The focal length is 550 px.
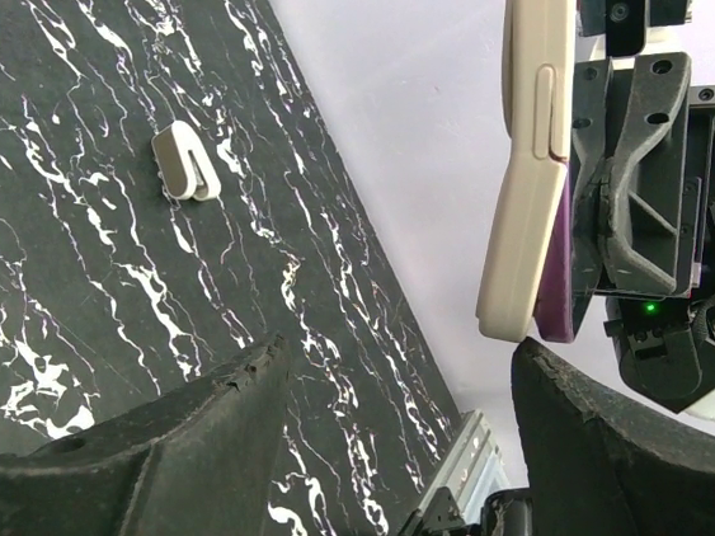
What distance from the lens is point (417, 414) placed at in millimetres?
669

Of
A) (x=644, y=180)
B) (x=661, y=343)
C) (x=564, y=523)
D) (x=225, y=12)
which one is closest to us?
(x=564, y=523)

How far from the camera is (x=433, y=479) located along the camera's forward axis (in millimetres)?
641

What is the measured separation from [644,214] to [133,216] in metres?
0.365

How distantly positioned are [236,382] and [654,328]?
0.275m

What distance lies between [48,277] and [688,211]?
359 mm

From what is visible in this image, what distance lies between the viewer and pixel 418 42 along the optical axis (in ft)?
2.404

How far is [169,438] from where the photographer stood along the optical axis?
81 mm

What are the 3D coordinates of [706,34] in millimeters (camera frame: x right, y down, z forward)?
(388, -259, 576)

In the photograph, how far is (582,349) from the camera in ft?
2.372

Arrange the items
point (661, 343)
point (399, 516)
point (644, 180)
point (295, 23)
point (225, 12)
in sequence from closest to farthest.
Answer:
point (644, 180) < point (661, 343) < point (399, 516) < point (225, 12) < point (295, 23)

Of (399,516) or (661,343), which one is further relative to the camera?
(399,516)

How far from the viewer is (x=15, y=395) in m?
0.316

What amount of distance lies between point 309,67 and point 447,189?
0.851 ft

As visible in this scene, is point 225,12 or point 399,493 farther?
point 225,12

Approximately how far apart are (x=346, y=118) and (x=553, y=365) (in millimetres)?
718

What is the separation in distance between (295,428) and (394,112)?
1.530ft

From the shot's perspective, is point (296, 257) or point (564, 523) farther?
point (296, 257)

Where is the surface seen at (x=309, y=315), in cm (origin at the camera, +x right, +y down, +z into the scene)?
(-4.8, 4.9, 56.8)

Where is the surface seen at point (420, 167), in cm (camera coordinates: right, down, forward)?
(9.0, -14.0, 76.5)

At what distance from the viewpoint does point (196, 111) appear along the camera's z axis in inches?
21.53

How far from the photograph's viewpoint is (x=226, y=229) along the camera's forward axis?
0.516 metres

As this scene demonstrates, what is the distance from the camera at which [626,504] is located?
68 millimetres
